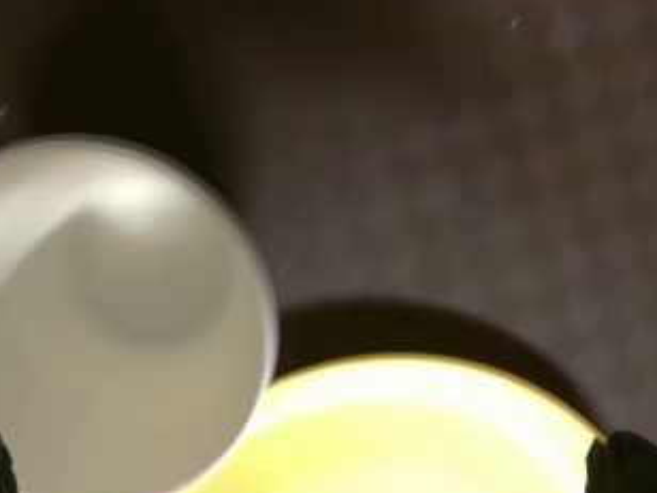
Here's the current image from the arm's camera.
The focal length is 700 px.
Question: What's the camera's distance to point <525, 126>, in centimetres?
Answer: 22.2 centimeters from the camera.

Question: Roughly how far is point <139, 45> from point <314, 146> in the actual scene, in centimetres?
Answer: 6.2 centimeters

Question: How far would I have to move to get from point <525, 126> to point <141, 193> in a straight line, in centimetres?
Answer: About 12.2 centimeters.

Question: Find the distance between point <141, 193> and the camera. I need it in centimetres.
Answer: Estimated at 20.5 centimeters.

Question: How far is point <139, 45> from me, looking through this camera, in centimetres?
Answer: I'd say 21.0 centimeters.

